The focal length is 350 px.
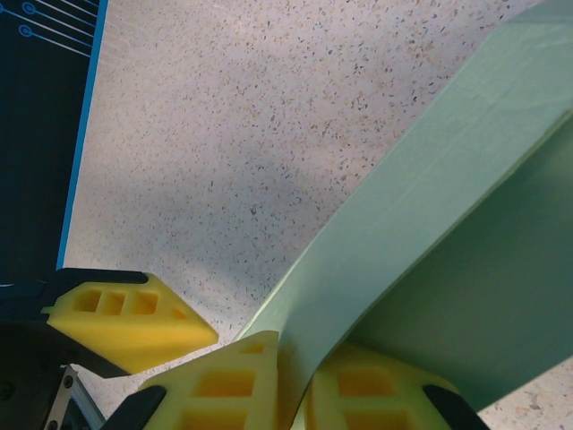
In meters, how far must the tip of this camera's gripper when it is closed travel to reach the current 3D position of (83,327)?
0.09

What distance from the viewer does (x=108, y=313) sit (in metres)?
0.14

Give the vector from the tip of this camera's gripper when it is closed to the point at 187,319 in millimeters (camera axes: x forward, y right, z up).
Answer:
(48, -42, -6)

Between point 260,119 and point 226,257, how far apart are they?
0.378ft

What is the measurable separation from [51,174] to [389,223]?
715 millimetres

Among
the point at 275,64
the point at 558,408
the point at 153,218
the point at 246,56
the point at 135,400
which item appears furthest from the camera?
the point at 153,218

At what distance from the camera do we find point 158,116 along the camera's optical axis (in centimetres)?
40.2

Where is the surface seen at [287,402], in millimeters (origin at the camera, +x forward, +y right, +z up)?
(74, 0, -39)

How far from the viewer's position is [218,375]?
0.07 m

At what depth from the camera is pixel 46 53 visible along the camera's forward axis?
1.949ft

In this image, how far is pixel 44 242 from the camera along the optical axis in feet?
2.08

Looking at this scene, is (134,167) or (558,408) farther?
(134,167)

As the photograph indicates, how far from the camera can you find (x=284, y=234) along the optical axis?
0.814 ft

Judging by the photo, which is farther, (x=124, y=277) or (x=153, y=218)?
(x=153, y=218)

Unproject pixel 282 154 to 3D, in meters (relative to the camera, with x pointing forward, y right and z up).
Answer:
(0.259, -0.004, 0.047)

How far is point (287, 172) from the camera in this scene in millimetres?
252

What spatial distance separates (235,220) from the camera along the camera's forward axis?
0.29 meters

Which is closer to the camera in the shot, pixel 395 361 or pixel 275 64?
pixel 395 361

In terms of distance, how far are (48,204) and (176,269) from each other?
17.34 inches

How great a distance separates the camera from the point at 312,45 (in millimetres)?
250

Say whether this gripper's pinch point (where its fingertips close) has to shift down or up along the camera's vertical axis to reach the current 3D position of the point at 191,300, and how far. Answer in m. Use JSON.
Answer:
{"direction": "down", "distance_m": 0.040}

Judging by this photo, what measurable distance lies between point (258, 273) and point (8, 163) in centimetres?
56.1

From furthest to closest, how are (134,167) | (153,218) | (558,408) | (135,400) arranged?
(134,167) → (153,218) → (558,408) → (135,400)

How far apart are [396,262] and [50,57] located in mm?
740

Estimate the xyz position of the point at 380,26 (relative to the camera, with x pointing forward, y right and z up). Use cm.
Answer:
(21.3, 5.6, 11.8)

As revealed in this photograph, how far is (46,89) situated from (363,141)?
63.1cm

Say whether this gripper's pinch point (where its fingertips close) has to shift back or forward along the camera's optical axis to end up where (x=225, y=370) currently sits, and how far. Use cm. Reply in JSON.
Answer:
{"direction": "back", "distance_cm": 2.1}
